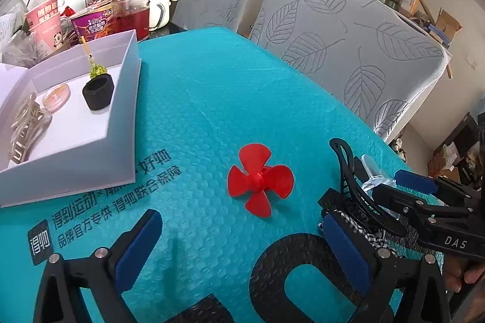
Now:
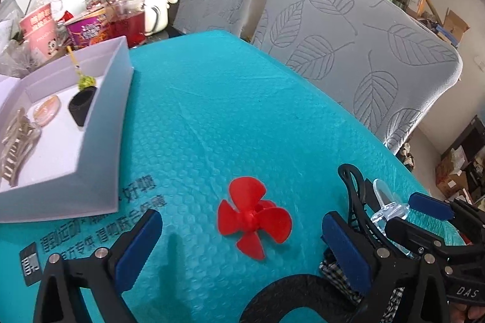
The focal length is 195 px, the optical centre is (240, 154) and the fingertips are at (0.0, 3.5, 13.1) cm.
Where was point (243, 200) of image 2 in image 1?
[252, 163]
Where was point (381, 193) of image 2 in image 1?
[369, 167]
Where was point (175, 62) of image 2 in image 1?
[180, 55]
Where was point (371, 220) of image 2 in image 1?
[361, 188]
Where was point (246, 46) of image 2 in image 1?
[244, 41]
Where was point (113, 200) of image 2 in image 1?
[130, 172]
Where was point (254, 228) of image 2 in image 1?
[261, 188]
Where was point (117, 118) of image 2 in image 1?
[131, 102]
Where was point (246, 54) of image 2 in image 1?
[245, 48]
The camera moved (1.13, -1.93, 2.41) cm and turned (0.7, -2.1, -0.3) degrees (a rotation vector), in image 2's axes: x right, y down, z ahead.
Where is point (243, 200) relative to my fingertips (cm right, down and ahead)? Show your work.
In image 1: (252, 163)
Lens distortion: small
Without the rotation = (252, 163) rotated by (-0.7, 2.1, 0.3) degrees = (259, 166)
Disparity in y = 166 − 200 = -34 px
Pixels from centre = 166 − 154 = 12 px
Depth = (focal length × move down − pixels from centre × move ahead) / disparity = (195 × (-1.93) − 12 × 2.41) / (-34) = (-376.35 − 28.92) / (-34) = -405.27 / (-34) = 11.9 cm
Right of the camera = (x − centre x) × depth / focal length = (243 − 240) × 11.9 / 195 = 0.2 cm
Down from the camera = (y − centre y) × depth / focal length = (200 − 154) × 11.9 / 195 = 2.8 cm
From the fingertips = (right, down, depth) − fingertips = (0.2, 2.8, 11.9) − (0.0, 3.5, 13.1) = (0.2, -0.7, -1.2) cm
Between the fingers? yes
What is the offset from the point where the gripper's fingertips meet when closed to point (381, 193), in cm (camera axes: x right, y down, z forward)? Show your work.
In image 1: (369, 167)
Lens distortion: too large to triangulate
Depth ≈ 13.4 cm
Right of the camera ≈ 12.3 cm
Down from the camera ≈ 3.4 cm
From the fingertips = (right, down, depth) − fingertips = (12.3, 3.4, 13.4) − (0.0, 3.5, 13.1) = (12.3, -0.1, 0.3) cm
Between the fingers? no
